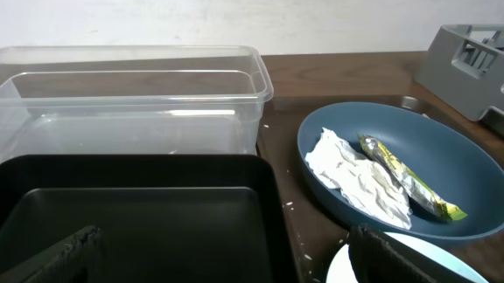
The gripper is, relative to the black tray at (x=184, y=210) in this image, on the right.
The blue plate at (x=448, y=161), compared to the black tray at (x=184, y=210), appears on the right side in the image.
Vertical direction in the photo, the black tray at (x=184, y=210) to the blue plate at (x=448, y=161): up.
